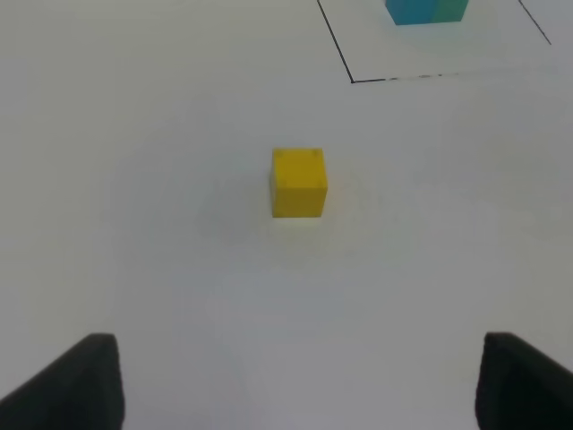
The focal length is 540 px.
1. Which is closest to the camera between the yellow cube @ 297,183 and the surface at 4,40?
the yellow cube @ 297,183
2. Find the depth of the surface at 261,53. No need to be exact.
57 cm
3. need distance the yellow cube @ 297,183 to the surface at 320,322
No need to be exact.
10 cm
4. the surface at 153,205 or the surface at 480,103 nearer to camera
the surface at 153,205
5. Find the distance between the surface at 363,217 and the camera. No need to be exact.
45 cm
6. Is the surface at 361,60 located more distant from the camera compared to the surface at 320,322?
yes
